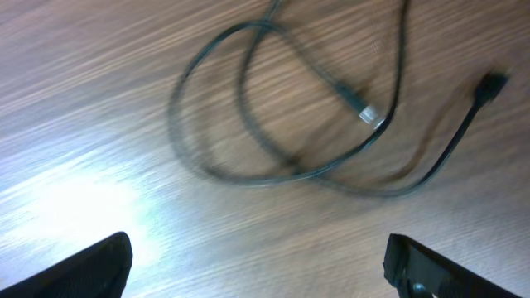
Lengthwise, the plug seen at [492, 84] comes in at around two centimetres.
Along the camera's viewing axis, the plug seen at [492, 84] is fifteen centimetres out.
